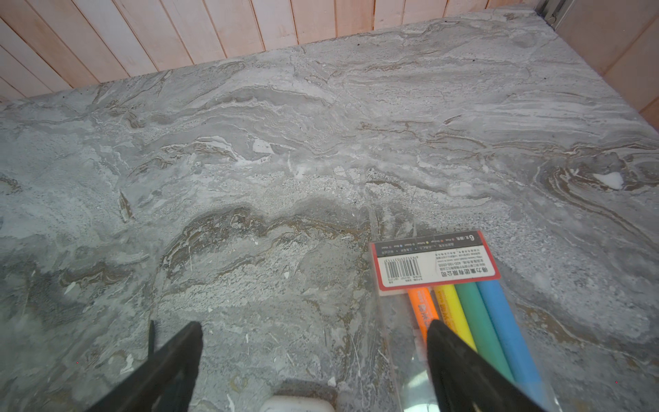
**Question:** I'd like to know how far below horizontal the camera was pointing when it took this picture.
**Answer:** approximately 61 deg

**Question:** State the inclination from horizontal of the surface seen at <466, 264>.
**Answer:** approximately 1 deg

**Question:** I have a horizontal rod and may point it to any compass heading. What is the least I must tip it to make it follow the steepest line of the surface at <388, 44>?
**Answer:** approximately 0 deg

